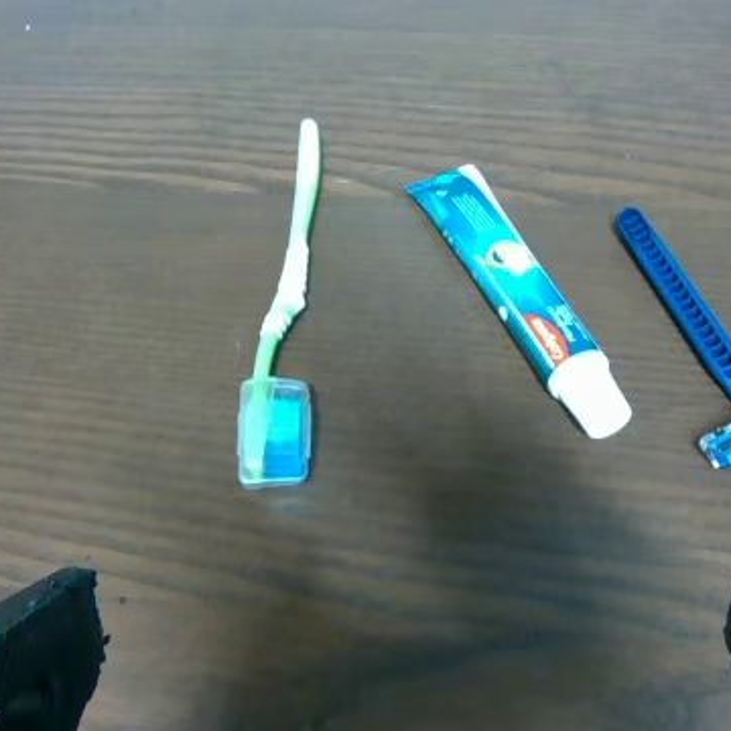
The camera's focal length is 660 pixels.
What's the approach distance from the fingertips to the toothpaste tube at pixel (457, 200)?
0.201 m
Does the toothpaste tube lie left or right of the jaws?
right
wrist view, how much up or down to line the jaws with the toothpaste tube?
0.015 m up
